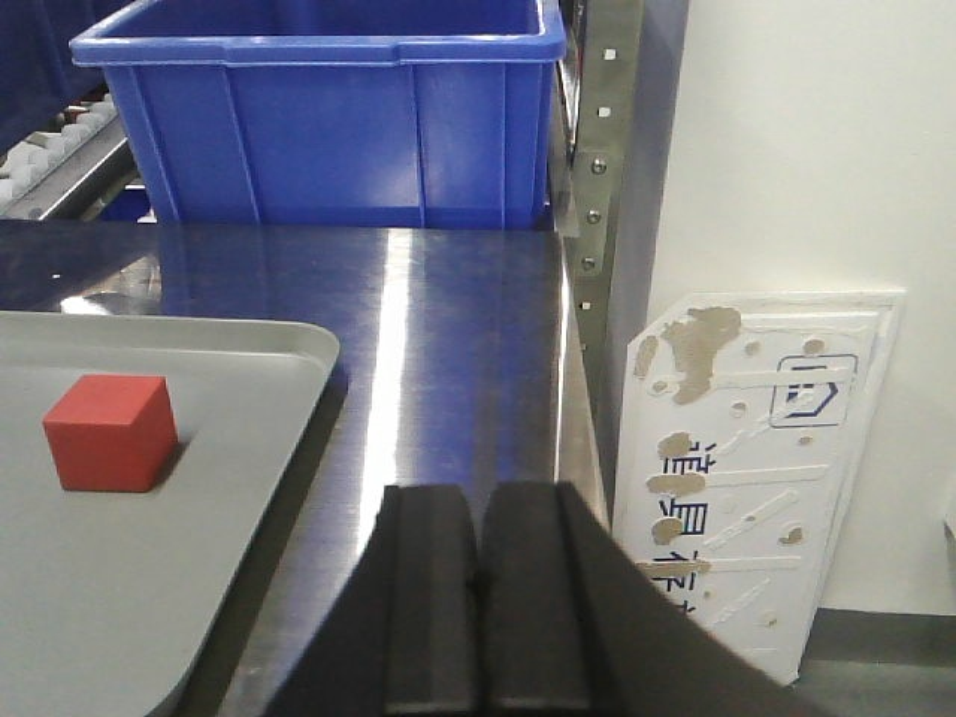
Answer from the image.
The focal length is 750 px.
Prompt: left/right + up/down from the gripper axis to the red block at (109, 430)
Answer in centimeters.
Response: left by 14.7 and down by 7.3

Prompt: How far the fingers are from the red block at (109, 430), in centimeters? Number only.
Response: 23.5

